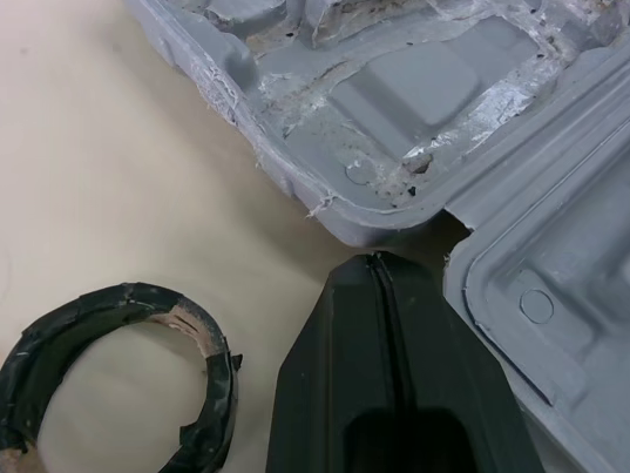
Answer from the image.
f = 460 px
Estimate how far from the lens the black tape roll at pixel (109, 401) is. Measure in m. That's 0.094 m.
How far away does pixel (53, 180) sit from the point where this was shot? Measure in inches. 4.7 in from the camera.
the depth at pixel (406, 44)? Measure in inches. 5.1 in, roughly.
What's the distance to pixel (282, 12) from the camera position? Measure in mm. About 128 mm.
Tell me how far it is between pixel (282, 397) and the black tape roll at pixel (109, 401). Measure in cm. roughly 5.0 cm
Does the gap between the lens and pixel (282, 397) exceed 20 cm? No
